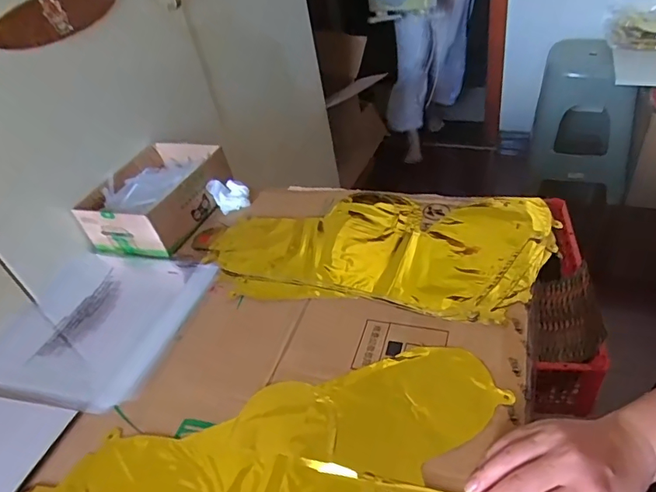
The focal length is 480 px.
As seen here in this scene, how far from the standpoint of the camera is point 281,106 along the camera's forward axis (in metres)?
1.386

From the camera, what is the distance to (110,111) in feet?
2.588

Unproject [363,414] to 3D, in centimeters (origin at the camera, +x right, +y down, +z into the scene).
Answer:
(3.4, 15.4, 43.5)

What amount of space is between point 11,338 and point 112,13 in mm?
473

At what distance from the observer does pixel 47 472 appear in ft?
1.517

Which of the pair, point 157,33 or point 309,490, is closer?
point 309,490

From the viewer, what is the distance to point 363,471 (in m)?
0.397

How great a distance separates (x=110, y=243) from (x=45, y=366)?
7.63 inches

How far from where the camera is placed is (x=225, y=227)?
2.313ft

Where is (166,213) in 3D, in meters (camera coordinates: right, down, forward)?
(-0.208, -0.042, 0.666)

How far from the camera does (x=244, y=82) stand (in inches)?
50.66

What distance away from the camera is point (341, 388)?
1.515 feet

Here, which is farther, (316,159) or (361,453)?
(316,159)

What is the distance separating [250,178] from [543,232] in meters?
1.004

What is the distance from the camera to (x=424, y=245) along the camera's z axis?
60.4cm

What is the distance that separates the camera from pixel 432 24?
1.904 metres

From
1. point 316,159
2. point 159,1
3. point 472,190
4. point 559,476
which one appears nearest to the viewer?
point 559,476

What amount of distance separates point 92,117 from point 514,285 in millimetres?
651

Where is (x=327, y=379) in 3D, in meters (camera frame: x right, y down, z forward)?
(0.002, 0.134, 0.482)

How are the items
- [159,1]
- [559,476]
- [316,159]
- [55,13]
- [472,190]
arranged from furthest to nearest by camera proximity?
[472,190]
[316,159]
[159,1]
[55,13]
[559,476]

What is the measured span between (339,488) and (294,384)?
11.2 centimetres

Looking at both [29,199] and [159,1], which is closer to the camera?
[29,199]

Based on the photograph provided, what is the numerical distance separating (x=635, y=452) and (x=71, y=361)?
551 millimetres
